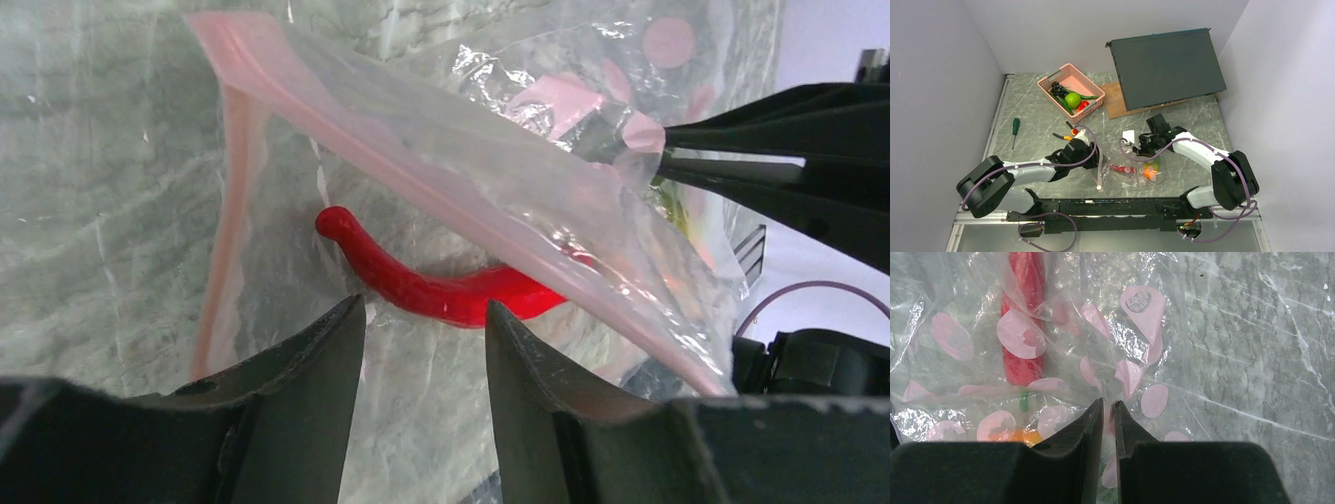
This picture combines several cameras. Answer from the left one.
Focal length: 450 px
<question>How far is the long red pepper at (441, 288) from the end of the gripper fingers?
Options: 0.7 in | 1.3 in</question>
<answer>1.3 in</answer>
